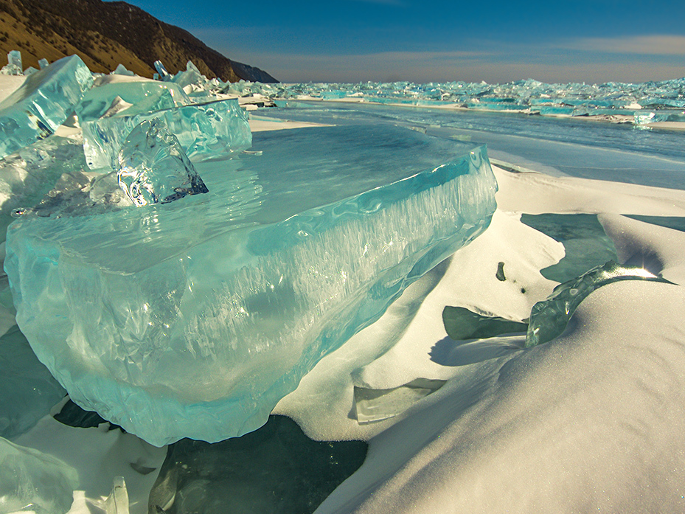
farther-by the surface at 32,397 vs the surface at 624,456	0.5 m
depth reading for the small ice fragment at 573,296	1.7 m
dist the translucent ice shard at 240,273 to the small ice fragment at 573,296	1.1 m
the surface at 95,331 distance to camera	1.4 m
